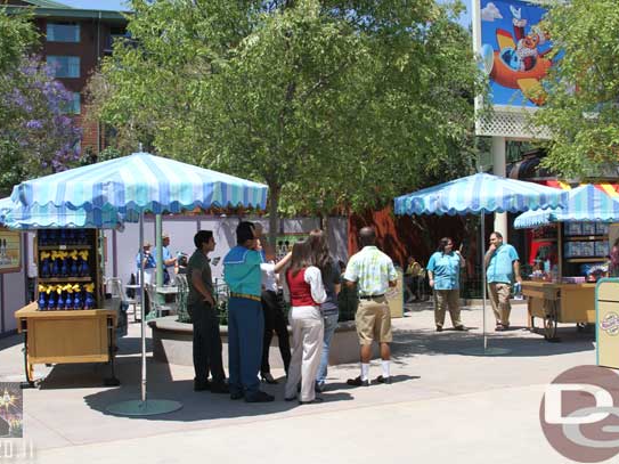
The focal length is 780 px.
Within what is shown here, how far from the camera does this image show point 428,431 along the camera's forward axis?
7013mm

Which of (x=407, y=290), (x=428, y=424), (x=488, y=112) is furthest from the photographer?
(x=407, y=290)

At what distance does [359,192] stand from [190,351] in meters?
3.98

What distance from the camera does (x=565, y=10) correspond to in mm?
17985

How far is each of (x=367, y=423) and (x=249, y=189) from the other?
2.62m

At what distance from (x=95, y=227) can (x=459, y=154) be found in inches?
586

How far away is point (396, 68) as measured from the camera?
12.0 meters

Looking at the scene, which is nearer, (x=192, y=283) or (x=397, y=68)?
(x=192, y=283)

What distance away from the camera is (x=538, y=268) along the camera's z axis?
1537cm

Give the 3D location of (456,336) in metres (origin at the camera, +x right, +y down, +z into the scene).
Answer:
(2.61, 1.86, 13.94)

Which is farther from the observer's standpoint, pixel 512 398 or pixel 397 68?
pixel 397 68

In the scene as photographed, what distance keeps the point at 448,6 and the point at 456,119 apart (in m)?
4.10

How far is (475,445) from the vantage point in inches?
256

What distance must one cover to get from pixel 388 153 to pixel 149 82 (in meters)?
3.78

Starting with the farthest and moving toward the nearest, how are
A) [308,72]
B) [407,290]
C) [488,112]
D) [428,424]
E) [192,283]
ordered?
[407,290] → [488,112] → [308,72] → [192,283] → [428,424]

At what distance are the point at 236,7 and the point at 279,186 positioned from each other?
2.74 meters

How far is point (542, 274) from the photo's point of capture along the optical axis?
47.0 feet

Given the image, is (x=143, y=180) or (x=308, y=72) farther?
(x=308, y=72)

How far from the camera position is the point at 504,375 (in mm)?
9840

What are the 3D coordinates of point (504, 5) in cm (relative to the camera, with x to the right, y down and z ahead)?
(529, -616, 2131)

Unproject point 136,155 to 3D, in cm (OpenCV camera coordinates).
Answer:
(-188, -83, 849)

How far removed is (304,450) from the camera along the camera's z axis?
6.40m

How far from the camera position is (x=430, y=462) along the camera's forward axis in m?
6.03
